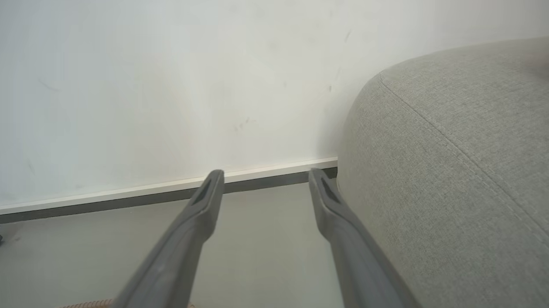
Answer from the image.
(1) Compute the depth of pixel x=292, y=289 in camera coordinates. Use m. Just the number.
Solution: 0.370
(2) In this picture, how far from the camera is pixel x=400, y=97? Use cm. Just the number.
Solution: 23.2
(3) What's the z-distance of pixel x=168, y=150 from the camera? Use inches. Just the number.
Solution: 19.3
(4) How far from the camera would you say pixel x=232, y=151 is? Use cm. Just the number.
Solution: 49.6
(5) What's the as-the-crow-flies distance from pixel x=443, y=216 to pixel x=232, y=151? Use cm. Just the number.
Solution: 41.5
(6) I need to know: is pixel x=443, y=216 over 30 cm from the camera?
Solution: no
